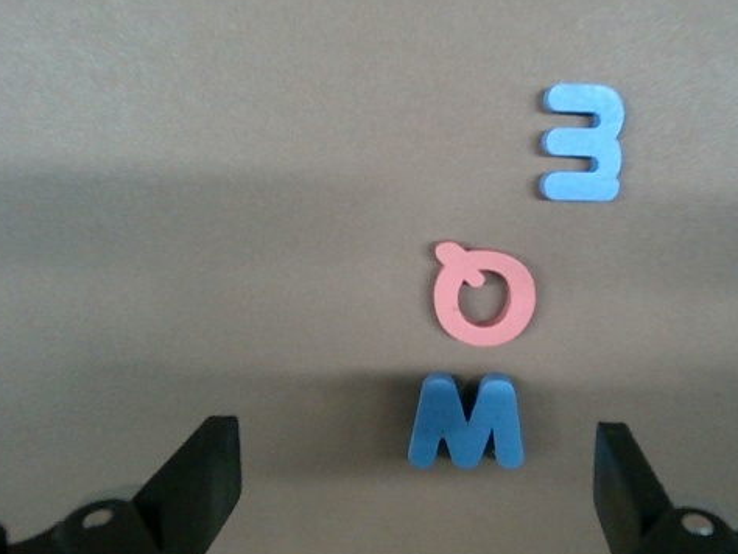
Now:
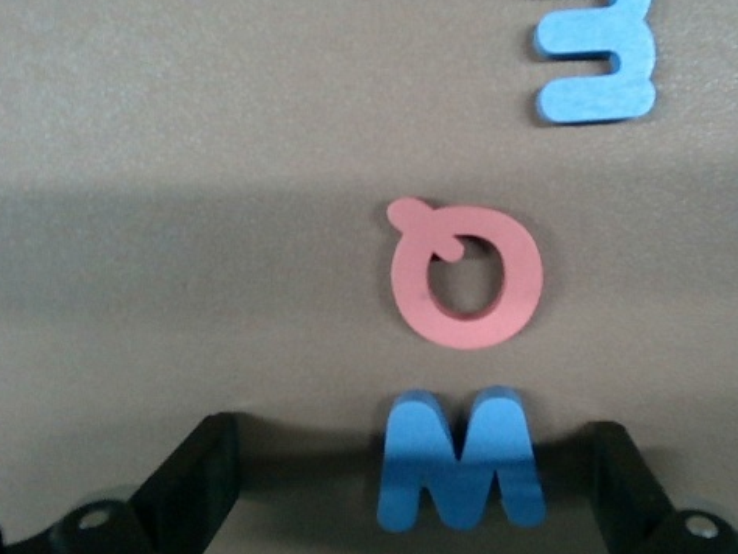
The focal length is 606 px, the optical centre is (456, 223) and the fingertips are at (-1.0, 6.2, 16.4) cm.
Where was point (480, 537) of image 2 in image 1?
[475, 471]
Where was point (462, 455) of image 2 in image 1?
[470, 418]
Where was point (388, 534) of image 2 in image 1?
[412, 469]
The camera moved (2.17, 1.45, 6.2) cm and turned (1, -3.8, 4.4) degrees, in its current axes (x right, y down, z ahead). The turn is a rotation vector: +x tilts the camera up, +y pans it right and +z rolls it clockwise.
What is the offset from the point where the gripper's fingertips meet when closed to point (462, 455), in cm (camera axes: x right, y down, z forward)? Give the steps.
Match in image 1: (470, 418)
Lens distortion: small
With the camera's turn undone = (470, 418) rotated by (-1, 3.8, -4.4) degrees = (526, 427)
Parallax in x = 526 - 462 = 64 px
Pixels from centre = 526 - 456 = 70 px
Depth = (focal length × move right - pixels from centre × move ahead) / parallax = (606 × 2.17 - 70 × 6.2) / 64 = (1315.02 - 434) / 64 = 881.02 / 64 = 13.8 cm
Right of the camera = (x - centre x) × depth / focal length = (462 - 456) × 13.8 / 606 = 0.1 cm
Down from the camera = (y - centre y) × depth / focal length = (455 - 223) × 13.8 / 606 = 5.3 cm
Offset = (right, down, depth) - fingertips = (0.1, 5.3, 13.8) - (-1.0, 6.2, 16.4) = (1.1, -0.9, -2.6) cm
Between the fingers? maybe
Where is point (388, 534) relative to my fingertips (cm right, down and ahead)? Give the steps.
Match in image 1: (412, 469)
Lens distortion: small
With the camera's turn undone = (412, 469) rotated by (-1, 3.8, -4.4) degrees = (472, 482)
Parallax in x = 472 - 388 = 84 px
Pixels from centre = 472 - 456 = 16 px
Depth = (focal length × move right - pixels from centre × move ahead) / parallax = (606 × 2.17 - 16 × 6.2) / 84 = (1315.02 - 99.2) / 84 = 1215.82 / 84 = 14.5 cm
Right of the camera = (x - centre x) × depth / focal length = (388 - 456) × 14.5 / 606 = -1.6 cm
Down from the camera = (y - centre y) × depth / focal length = (534 - 223) × 14.5 / 606 = 7.4 cm
Offset = (right, down, depth) - fingertips = (-1.6, 7.4, 14.5) - (-1.0, 6.2, 16.4) = (-0.6, 1.2, -1.9) cm
Between the fingers? maybe
